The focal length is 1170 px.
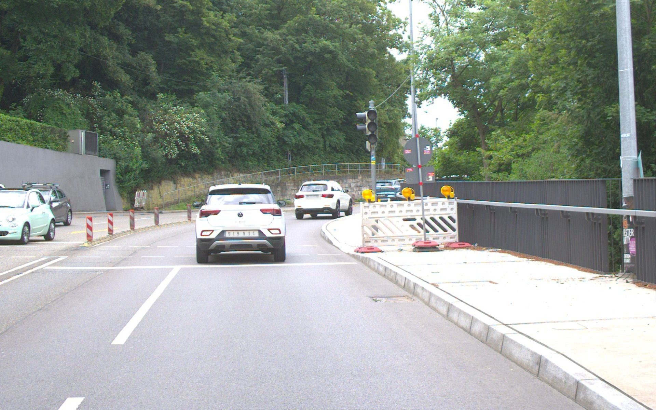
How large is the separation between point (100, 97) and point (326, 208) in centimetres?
2217

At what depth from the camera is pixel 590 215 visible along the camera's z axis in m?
17.2

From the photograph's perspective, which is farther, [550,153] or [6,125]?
[6,125]

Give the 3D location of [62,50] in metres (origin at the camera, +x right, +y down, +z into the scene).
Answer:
(-13.61, -7.69, 60.41)

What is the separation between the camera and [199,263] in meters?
23.1

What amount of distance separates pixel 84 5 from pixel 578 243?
45.9 m

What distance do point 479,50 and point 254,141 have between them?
3353 centimetres

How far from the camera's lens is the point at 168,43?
7695cm

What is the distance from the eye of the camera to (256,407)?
8146 millimetres

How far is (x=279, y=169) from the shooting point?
78.8m

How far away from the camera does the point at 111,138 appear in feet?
210

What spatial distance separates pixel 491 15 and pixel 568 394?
34.4m

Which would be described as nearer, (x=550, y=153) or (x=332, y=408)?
(x=332, y=408)

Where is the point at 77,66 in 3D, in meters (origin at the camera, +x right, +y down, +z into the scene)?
(-13.17, -7.06, 62.12)

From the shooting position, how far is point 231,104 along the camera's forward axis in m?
73.1

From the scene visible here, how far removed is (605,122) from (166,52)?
57060 mm

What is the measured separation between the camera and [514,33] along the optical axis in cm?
4181

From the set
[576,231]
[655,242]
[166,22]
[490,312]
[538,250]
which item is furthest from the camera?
[166,22]

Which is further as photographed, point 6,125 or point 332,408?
point 6,125

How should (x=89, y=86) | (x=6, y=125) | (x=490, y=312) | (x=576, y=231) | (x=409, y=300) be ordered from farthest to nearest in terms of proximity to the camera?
(x=89, y=86)
(x=6, y=125)
(x=576, y=231)
(x=409, y=300)
(x=490, y=312)

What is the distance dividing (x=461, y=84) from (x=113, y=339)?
33436 mm

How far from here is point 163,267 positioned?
22.1 meters

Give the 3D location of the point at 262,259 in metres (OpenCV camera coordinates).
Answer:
(-1.30, 1.20, 24.20)
